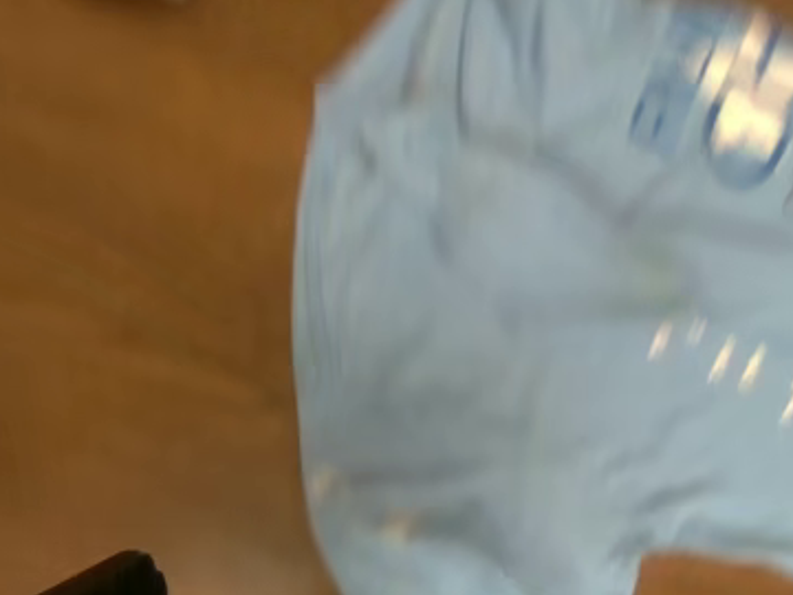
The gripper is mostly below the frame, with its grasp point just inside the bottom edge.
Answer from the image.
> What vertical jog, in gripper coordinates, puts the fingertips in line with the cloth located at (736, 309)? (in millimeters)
Shift 102 mm down.
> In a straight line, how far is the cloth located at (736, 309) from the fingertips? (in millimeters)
The cloth located at (736, 309) is 371 mm away.
